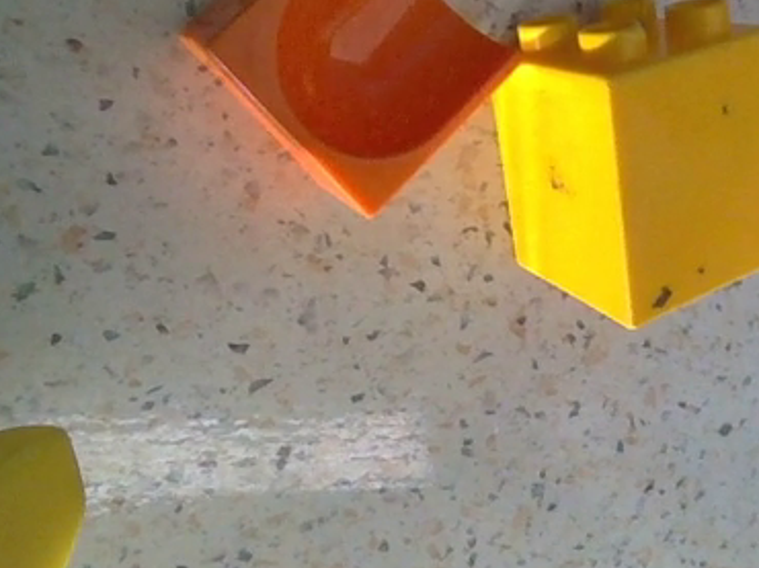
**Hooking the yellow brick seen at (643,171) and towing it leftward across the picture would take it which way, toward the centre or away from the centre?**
Toward the centre.

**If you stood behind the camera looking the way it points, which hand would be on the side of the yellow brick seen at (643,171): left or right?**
Right.

